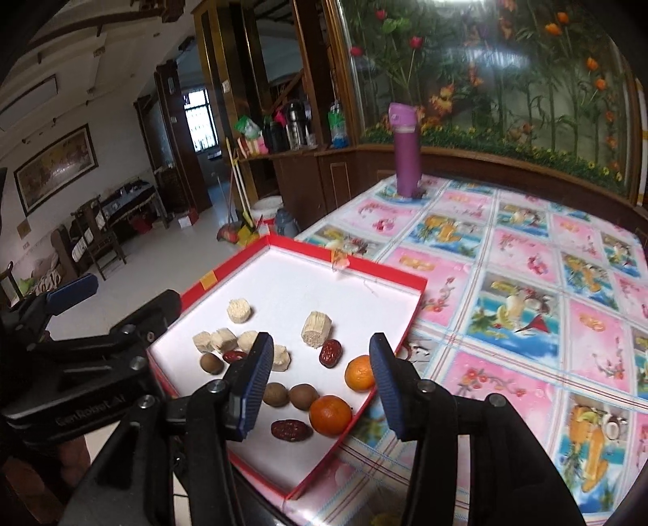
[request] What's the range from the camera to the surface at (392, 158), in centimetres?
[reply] I'd estimate 128 cm.
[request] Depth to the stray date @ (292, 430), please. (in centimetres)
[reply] Close to 16 cm.
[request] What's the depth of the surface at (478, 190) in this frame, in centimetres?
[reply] Around 51 cm.
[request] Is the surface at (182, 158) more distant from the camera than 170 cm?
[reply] Yes.
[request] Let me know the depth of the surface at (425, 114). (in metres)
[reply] 1.06 m.
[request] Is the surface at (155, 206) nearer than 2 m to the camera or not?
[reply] No.
